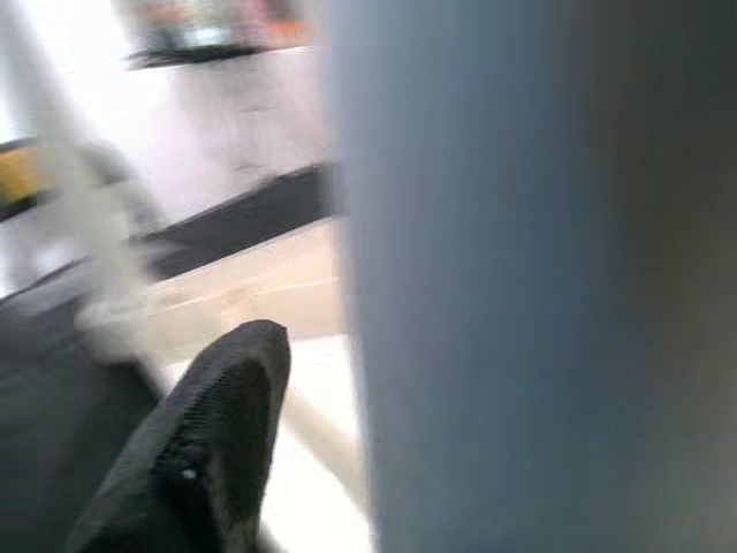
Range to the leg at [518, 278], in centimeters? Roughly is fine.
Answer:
Close to 6 centimeters.
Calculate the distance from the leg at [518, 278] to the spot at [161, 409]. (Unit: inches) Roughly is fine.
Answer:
Best guess: 2 inches.
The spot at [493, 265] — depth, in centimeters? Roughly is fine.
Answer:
6 centimeters or so.
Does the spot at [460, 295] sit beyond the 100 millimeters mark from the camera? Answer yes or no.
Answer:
No
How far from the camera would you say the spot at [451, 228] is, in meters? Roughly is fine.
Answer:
I'd estimate 0.06 meters.
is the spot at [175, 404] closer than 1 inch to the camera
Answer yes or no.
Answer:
No
